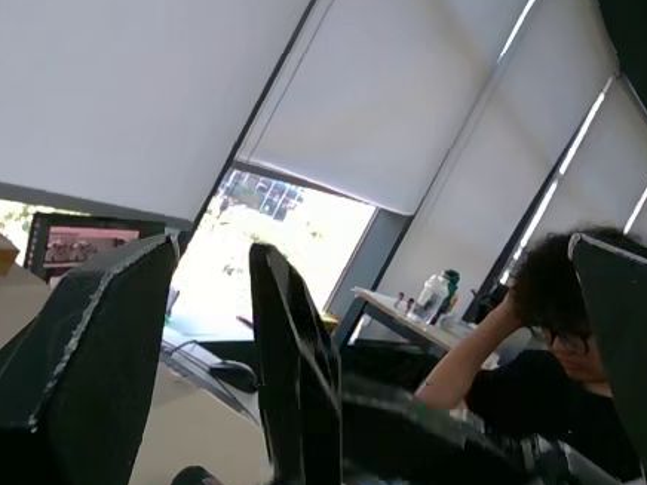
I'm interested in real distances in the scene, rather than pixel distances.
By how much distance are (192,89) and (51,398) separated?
3.318 feet

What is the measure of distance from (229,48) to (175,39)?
0.408 feet

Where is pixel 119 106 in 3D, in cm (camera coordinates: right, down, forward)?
(-31.7, -21.3, 91.3)

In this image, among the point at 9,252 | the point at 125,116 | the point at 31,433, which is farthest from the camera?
the point at 125,116

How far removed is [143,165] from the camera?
3.276 ft

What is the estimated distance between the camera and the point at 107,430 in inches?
2.87

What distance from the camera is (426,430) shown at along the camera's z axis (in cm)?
16.6

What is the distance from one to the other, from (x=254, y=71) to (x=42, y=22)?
431 millimetres

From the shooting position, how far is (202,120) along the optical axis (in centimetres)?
106.7

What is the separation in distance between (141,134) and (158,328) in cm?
93.7

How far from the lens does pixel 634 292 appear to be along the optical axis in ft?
0.279

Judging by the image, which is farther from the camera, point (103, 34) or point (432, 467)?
point (103, 34)

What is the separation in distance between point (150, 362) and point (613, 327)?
71 millimetres

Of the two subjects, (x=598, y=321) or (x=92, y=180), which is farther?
(x=92, y=180)

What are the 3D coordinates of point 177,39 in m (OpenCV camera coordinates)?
(-0.235, -0.327, 0.937)

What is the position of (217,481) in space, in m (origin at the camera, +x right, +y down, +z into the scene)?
(-0.087, 0.195, 0.494)

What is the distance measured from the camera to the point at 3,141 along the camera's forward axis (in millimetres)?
793

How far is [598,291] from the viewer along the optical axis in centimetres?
9.7

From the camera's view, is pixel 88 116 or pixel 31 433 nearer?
pixel 31 433

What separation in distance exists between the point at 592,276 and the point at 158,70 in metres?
0.936

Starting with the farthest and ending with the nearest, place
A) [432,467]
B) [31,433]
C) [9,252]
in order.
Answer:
[9,252] > [432,467] > [31,433]

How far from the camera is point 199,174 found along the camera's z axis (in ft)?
3.681

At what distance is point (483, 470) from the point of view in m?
0.169
